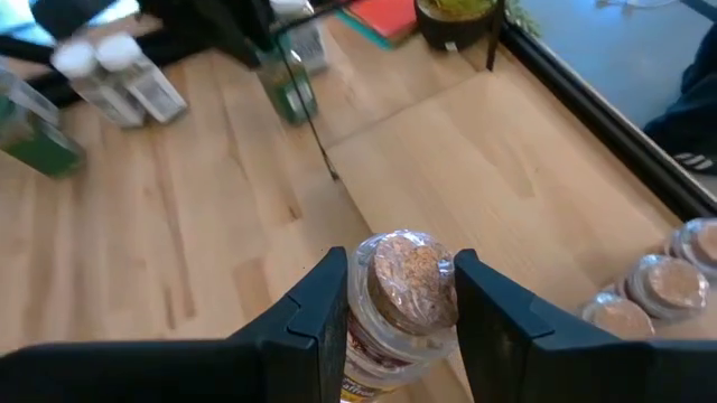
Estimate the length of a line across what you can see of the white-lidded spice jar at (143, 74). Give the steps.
Actual size ≈ 4.3 cm
Edges: (128, 90), (154, 64)
Apparent size = √((154 − 128)² + (90 − 64)²) = 37 px
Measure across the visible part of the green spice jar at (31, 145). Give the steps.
Actual size ≈ 5.1 cm
Edges: (23, 161), (46, 122)
Apparent size = √((46 − 23)² + (161 − 122)²) = 45 px
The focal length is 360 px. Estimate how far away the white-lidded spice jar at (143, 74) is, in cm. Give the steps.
Depth = focal length × actual size ÷ apparent size = 360 × 4.3 ÷ 37 = 41.8 cm
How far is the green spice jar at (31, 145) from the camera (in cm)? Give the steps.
Depth = focal length × actual size ÷ apparent size = 360 × 5.1 ÷ 45 = 40.8 cm
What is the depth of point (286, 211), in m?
0.391
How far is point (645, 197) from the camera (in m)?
0.340
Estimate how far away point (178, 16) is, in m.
0.237
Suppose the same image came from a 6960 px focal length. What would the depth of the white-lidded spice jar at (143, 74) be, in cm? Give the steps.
Depth = focal length × actual size ÷ apparent size = 6960 × 4.3 ÷ 37 = 808.9 cm
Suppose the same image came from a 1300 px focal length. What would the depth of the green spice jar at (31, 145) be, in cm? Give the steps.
Depth = focal length × actual size ÷ apparent size = 1300 × 5.1 ÷ 45 = 147.3 cm
